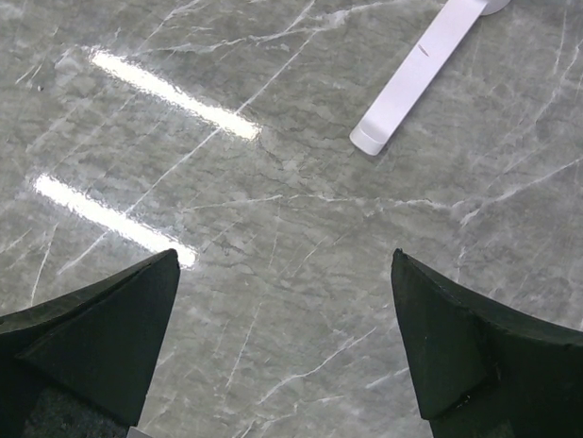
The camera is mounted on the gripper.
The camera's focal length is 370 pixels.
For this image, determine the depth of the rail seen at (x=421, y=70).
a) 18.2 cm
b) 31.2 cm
b
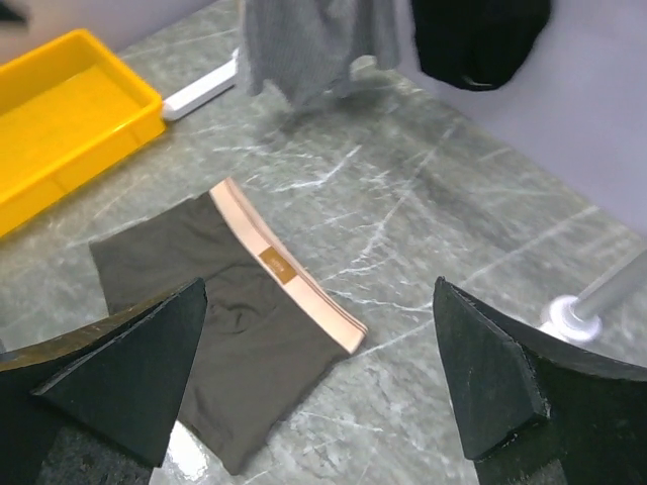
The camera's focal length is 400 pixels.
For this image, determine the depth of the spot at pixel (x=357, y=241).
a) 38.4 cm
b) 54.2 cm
b
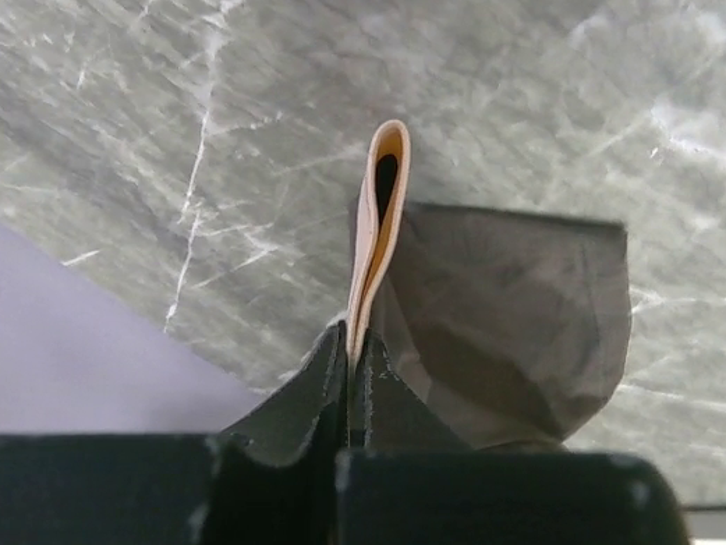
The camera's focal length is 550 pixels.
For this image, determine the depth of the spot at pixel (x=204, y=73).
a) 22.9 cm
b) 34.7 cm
a
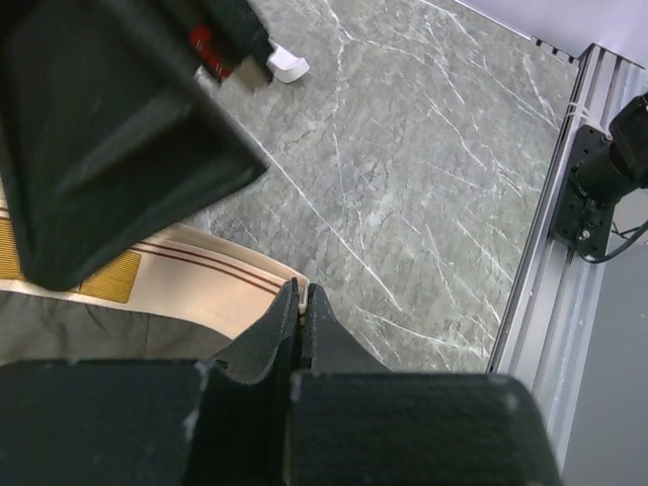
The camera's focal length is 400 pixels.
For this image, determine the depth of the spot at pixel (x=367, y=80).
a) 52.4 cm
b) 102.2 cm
a
